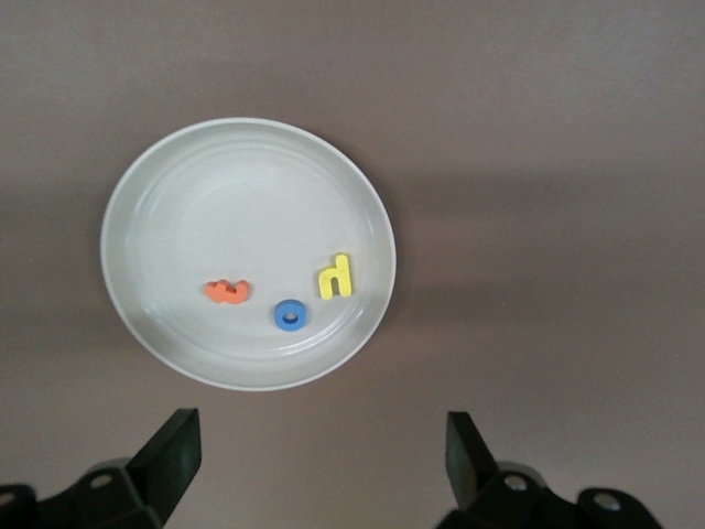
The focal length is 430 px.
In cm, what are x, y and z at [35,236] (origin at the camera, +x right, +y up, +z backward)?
(-22.4, 2.1, -29.7)

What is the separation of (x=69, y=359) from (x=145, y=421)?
7.9 centimetres

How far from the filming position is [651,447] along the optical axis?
0.413 metres

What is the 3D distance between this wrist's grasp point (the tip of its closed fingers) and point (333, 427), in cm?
22.5

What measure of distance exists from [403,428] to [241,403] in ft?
0.471

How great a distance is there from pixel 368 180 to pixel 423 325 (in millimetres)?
126

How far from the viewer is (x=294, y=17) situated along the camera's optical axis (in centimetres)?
26.4

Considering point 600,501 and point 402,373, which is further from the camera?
point 402,373

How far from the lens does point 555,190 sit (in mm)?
317

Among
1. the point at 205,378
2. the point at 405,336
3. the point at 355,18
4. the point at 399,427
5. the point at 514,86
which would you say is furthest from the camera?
the point at 399,427

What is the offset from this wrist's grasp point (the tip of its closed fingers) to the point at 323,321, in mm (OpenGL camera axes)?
(-14, 17, -169)

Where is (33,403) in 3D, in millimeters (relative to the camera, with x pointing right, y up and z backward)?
(-260, -111, -342)

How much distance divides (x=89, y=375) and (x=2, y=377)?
0.065 meters

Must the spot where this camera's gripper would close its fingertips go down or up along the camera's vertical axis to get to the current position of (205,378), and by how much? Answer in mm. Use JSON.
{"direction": "down", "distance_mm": 25}

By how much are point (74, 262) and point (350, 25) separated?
253mm

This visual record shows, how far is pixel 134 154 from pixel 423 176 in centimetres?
19.8

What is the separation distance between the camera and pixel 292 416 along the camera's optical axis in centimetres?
36.6

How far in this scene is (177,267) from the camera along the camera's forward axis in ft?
1.014

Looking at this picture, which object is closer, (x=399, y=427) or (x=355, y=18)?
(x=355, y=18)

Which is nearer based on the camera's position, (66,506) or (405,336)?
(66,506)

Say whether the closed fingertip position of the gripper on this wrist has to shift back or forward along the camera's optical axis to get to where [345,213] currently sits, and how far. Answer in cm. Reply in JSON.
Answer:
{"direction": "forward", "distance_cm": 13.8}

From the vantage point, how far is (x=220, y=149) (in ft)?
0.915

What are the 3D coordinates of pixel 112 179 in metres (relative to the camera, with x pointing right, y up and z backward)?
(-0.165, 0.059, -0.288)

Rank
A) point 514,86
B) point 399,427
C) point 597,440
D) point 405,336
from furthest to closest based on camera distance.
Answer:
1. point 597,440
2. point 399,427
3. point 405,336
4. point 514,86

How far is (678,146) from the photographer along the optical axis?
1.029ft

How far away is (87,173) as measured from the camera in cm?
28.5

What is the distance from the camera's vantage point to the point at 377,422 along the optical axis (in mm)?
376
